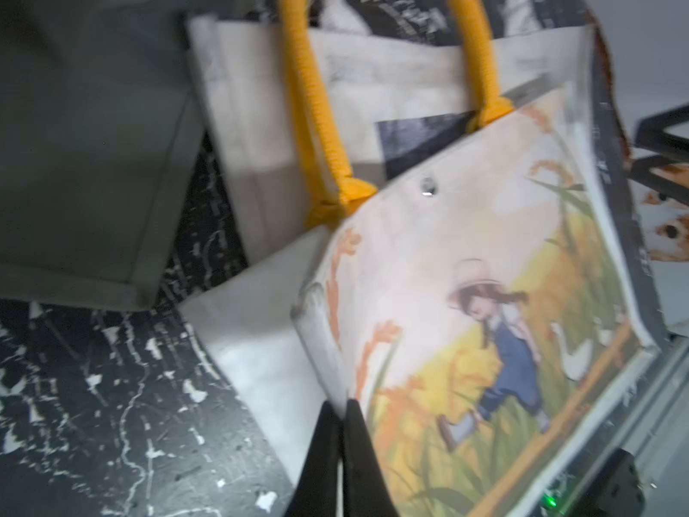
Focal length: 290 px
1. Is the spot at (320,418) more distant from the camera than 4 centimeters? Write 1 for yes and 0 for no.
1
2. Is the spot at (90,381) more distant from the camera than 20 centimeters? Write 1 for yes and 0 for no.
0
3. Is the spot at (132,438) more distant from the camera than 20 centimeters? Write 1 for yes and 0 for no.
0
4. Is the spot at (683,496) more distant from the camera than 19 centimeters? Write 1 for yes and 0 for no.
1
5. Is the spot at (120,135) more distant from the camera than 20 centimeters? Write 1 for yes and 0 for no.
0
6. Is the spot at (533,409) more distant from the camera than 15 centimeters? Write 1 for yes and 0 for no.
1
